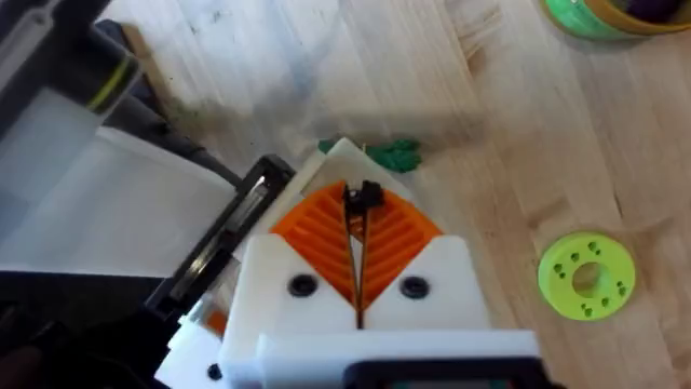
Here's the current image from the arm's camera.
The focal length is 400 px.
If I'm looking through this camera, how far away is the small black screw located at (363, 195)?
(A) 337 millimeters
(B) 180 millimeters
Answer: (B) 180 millimeters
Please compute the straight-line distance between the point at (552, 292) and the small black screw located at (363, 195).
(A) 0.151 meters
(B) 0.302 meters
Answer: (B) 0.302 meters
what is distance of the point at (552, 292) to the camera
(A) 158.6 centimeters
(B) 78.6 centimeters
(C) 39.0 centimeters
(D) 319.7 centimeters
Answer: (C) 39.0 centimeters
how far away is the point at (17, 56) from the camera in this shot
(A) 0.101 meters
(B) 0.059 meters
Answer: (A) 0.101 meters
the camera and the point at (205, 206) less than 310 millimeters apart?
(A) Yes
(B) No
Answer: (A) Yes
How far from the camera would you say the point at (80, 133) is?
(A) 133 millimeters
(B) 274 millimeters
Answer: (A) 133 millimeters
